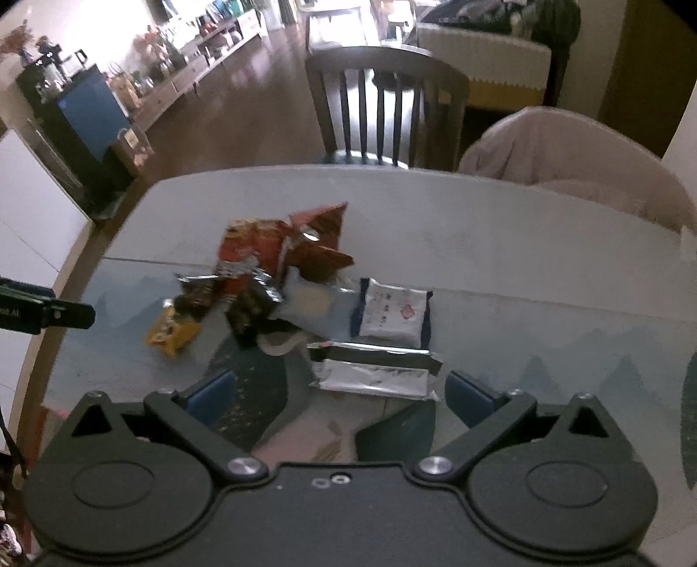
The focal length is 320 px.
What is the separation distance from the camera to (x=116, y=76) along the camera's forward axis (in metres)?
1.60

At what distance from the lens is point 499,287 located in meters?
0.33

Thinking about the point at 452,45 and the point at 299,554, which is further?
the point at 452,45

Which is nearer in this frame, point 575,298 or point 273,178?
point 575,298

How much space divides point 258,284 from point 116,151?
7.068 ft

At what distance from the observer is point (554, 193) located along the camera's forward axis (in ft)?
1.25

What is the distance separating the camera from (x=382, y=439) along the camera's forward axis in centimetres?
27.6

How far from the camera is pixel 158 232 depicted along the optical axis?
447mm

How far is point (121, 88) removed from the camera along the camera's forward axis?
1.57 meters

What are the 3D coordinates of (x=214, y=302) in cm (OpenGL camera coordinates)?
(-15.3, -0.7, -36.9)

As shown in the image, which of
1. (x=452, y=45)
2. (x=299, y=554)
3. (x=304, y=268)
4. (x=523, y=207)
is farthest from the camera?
(x=452, y=45)

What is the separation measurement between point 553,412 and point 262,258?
0.32 meters

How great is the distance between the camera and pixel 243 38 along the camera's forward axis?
2.71m

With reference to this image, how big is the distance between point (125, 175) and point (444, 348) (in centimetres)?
236.6

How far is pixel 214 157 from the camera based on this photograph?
180.7 centimetres

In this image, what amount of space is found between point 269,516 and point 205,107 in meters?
2.95

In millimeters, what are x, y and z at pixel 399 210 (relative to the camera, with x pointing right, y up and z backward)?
(71, 108, -395)

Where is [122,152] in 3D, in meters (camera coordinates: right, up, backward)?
(-1.474, 0.960, -1.646)

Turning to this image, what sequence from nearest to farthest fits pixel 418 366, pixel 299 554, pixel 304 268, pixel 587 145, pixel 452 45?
1. pixel 299 554
2. pixel 418 366
3. pixel 304 268
4. pixel 587 145
5. pixel 452 45

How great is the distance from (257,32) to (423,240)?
13.918 feet

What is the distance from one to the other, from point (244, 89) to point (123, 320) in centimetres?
267.5

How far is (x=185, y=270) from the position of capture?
40.0 cm

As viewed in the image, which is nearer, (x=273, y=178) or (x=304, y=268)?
(x=304, y=268)
